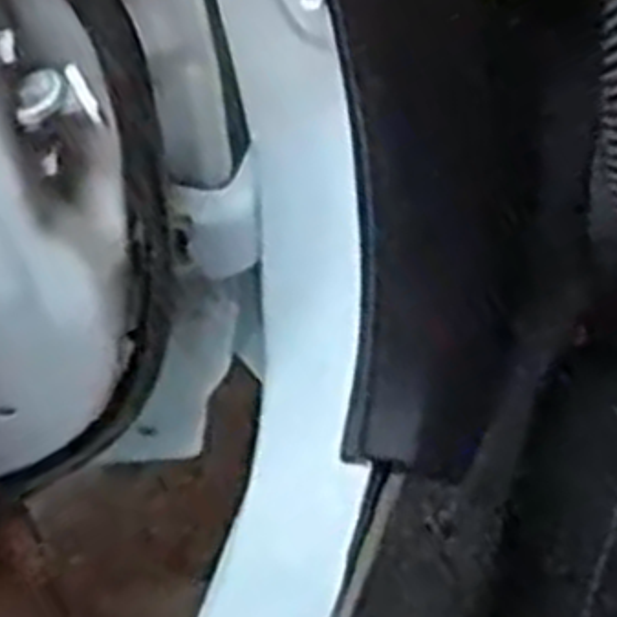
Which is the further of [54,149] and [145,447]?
[145,447]

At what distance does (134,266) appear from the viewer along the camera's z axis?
50.4 centimetres

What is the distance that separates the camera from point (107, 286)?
49.9cm

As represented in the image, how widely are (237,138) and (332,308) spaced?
3.44 inches

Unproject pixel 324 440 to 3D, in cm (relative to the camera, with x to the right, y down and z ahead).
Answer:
(0.8, 5.9, 58.9)

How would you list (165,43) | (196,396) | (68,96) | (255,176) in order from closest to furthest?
(68,96) → (165,43) → (255,176) → (196,396)

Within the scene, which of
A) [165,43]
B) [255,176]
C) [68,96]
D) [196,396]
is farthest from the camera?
[196,396]

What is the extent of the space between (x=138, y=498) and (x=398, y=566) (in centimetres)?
43.2

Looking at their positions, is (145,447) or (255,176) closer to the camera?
(255,176)

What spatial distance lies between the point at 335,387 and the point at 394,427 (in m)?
0.034

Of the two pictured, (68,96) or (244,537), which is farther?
(244,537)

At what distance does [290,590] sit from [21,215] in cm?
21.3

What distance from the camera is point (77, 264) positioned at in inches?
19.04

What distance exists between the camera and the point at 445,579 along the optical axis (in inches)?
21.79

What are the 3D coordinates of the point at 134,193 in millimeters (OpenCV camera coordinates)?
(-64, -43, 488)

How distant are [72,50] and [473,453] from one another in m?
0.259

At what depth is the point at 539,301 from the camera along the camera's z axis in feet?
1.882

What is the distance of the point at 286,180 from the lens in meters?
0.571

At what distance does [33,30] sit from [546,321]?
0.867 ft

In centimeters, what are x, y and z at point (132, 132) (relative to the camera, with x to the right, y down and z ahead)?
(-6.2, -6.3, 47.0)

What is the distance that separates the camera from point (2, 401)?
1.787 ft

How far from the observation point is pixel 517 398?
587 millimetres

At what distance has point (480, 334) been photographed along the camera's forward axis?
578mm
